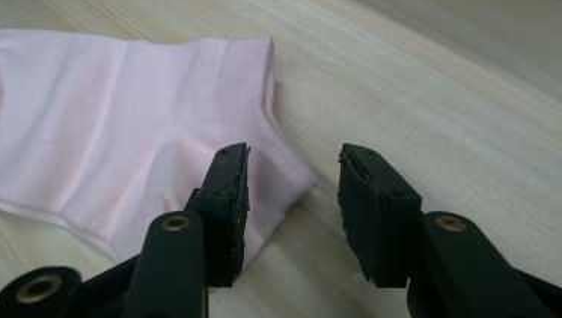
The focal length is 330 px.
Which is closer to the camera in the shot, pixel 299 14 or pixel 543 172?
pixel 543 172

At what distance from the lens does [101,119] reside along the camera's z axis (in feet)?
0.446

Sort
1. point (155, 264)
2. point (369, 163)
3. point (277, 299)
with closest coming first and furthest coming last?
point (155, 264) < point (369, 163) < point (277, 299)

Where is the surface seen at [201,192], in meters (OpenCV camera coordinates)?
(-0.018, 0.007, 0.072)

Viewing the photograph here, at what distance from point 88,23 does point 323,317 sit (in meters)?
0.172

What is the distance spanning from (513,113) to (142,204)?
13.4 centimetres

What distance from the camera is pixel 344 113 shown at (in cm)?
12.8

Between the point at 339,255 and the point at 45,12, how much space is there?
0.622 feet

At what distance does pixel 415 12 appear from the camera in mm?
138

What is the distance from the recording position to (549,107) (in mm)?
120

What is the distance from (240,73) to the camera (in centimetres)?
11.0

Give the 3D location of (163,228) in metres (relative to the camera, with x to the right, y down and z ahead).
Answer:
(-0.024, 0.014, 0.065)

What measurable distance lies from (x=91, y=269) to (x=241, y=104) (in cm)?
8.7

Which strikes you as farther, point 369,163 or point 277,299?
point 277,299

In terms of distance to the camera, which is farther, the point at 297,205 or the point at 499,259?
the point at 297,205

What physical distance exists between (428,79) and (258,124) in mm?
72

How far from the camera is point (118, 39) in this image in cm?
14.6

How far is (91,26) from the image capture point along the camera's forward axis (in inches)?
6.22

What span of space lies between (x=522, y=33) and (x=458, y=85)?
3.3 centimetres

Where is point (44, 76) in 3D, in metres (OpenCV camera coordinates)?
(-0.110, -0.039, 0.145)

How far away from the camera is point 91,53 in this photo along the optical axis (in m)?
0.143

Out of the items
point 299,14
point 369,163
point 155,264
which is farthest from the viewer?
point 299,14

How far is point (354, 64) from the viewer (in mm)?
134
